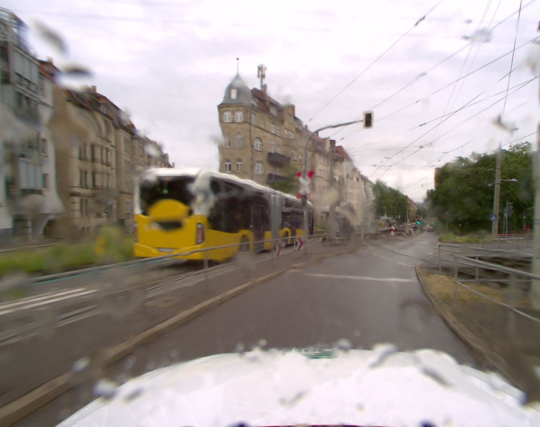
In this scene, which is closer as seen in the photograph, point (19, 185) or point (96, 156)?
point (19, 185)

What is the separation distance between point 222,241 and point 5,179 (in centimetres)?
2502

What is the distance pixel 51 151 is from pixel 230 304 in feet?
116

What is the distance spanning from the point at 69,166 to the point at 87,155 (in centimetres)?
421

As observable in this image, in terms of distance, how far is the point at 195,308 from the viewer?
19.1ft

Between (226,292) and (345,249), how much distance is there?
13489 mm

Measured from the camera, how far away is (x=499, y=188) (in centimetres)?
4137

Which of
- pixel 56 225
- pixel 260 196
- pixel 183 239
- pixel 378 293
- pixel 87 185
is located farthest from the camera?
pixel 87 185

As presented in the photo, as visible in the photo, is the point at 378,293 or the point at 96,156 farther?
the point at 96,156

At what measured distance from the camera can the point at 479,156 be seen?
44751mm

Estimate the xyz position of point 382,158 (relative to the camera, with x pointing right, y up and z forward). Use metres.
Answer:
(7.77, 3.66, 21.99)

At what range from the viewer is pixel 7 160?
97.1ft

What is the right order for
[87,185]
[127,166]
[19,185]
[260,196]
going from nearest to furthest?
[260,196] → [19,185] → [87,185] → [127,166]

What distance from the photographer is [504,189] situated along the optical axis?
143ft

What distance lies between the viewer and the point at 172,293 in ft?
22.6

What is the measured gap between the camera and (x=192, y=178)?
1084 cm

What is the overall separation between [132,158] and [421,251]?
5239cm

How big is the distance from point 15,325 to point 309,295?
4.97 meters

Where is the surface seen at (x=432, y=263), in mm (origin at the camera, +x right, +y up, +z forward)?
(7183, -2167, 13777)

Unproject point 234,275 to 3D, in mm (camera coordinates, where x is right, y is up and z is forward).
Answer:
(-931, -1713, 9411)

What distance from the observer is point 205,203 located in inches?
425

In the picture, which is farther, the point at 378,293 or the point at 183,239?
the point at 183,239

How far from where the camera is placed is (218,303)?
21.6ft
